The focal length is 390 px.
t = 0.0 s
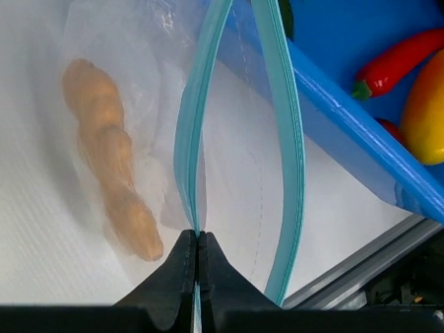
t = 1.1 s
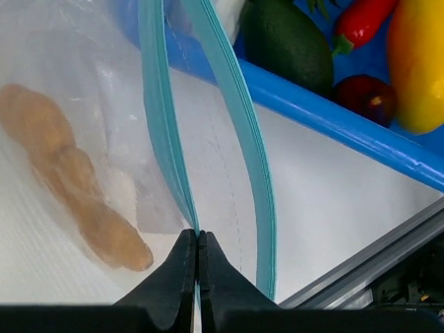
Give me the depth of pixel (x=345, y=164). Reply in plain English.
I'd say 43.5 centimetres.
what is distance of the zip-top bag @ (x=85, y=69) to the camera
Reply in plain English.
Estimated at 28.3 centimetres.
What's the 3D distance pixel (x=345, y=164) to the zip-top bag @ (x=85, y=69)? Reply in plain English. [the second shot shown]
My estimate is 29.2 centimetres.
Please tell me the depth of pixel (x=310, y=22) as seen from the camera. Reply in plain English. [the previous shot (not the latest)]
About 34.3 centimetres from the camera.
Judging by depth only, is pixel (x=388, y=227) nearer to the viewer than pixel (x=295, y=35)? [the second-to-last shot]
nope
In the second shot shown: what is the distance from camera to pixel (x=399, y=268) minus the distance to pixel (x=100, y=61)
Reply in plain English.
21.7 centimetres more distance.
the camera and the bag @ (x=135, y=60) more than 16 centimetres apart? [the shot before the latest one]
yep
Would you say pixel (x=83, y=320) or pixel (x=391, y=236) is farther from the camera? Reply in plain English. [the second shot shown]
Pixel (x=391, y=236) is the more distant one.
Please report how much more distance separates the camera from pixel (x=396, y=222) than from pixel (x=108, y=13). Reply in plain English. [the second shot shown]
Pixel (x=396, y=222) is farther by 21.8 centimetres.
